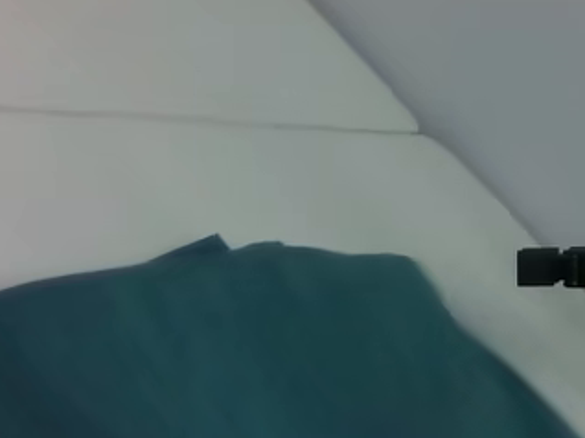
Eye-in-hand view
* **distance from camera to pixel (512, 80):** 85.6 cm.
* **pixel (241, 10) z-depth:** 81.8 cm.
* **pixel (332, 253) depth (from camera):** 57.6 cm.
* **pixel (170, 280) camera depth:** 47.5 cm.
